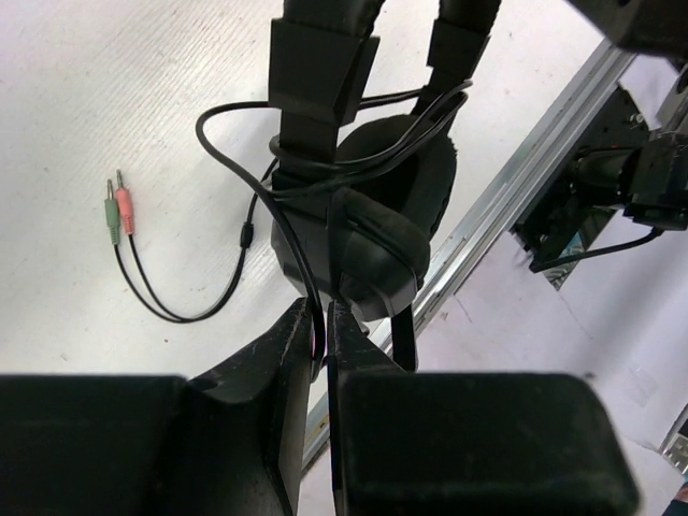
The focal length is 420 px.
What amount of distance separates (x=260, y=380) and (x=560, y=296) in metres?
0.50

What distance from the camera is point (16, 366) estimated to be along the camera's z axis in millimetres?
307

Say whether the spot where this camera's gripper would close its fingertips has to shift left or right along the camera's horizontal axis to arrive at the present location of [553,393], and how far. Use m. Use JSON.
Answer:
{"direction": "right", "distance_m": 0.023}

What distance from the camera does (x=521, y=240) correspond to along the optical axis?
45.2 cm

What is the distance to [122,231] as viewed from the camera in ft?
1.03

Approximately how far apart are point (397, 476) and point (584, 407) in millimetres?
16

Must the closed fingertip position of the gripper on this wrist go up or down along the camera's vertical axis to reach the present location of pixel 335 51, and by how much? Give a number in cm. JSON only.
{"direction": "up", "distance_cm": 7.3}

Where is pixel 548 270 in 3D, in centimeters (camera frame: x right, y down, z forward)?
(24.4, 1.0, 48.1)

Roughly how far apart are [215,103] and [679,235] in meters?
0.60

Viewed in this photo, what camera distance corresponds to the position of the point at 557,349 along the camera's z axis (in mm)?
509

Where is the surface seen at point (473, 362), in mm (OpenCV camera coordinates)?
(151, 111, 462)

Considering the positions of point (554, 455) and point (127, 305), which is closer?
point (554, 455)

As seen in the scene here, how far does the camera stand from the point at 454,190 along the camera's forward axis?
41.1cm

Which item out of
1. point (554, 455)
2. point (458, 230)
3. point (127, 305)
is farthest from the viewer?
point (458, 230)

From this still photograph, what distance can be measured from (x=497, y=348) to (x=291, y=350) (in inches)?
16.67

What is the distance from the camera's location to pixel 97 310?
31.9cm

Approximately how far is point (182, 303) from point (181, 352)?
4.2 cm

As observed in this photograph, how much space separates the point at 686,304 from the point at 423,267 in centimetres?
61.2

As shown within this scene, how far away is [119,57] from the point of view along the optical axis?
0.29 m

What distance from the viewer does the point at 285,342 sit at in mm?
102

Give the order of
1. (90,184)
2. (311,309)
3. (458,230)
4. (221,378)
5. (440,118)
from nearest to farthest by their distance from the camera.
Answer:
1. (221,378)
2. (311,309)
3. (440,118)
4. (90,184)
5. (458,230)

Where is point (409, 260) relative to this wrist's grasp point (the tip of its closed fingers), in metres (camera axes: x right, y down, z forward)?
(0.035, -0.017, 0.024)

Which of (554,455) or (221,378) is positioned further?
(221,378)

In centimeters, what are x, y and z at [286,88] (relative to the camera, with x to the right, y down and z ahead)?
(-1.4, -5.0, 12.1)

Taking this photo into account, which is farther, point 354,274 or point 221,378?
point 354,274

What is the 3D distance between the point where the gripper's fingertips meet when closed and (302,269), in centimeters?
1.9

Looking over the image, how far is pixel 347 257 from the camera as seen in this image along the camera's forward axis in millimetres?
171
